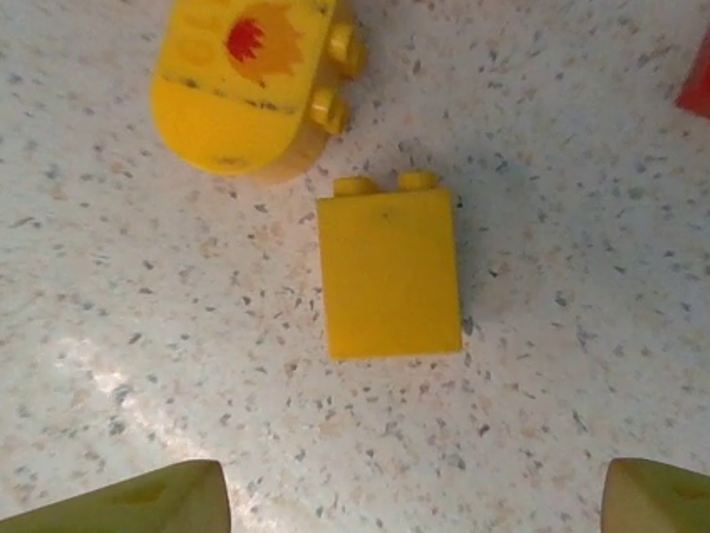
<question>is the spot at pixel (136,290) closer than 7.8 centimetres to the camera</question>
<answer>No.</answer>
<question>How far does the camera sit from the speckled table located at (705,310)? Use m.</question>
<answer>About 0.17 metres from the camera.</answer>
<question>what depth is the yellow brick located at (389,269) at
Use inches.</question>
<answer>It's about 6 inches away.</answer>
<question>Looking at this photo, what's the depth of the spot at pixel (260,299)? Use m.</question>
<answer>It's roughly 0.19 metres from the lens.</answer>
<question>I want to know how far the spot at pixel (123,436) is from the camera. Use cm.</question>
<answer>I'd estimate 20 centimetres.</answer>
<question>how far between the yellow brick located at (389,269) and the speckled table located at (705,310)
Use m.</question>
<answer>That's roughly 0.09 metres.</answer>
